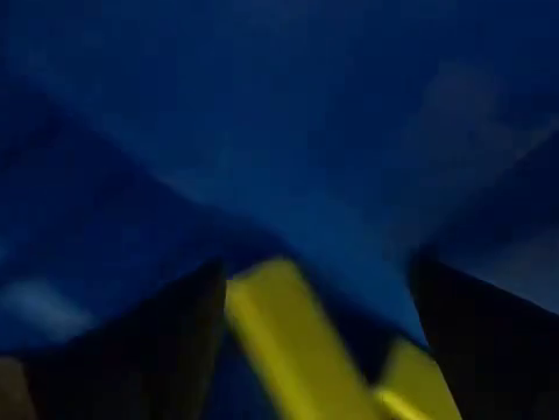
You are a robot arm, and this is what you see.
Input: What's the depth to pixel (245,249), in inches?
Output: The range from the camera to pixel (245,249) is 5.1 in.
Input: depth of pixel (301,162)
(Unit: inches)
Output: Along the camera's viewing axis, pixel (301,162) is 4.1 in out.
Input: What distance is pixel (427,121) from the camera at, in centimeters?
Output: Pixel (427,121) has a depth from the camera of 8.6 cm.
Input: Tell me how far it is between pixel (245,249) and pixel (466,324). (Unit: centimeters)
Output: A string stretched from pixel (245,249) to pixel (466,324) would measure 7.3 cm.
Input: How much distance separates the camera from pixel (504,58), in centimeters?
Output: The range from the camera to pixel (504,58) is 7.4 cm.
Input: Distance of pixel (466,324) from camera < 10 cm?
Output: yes
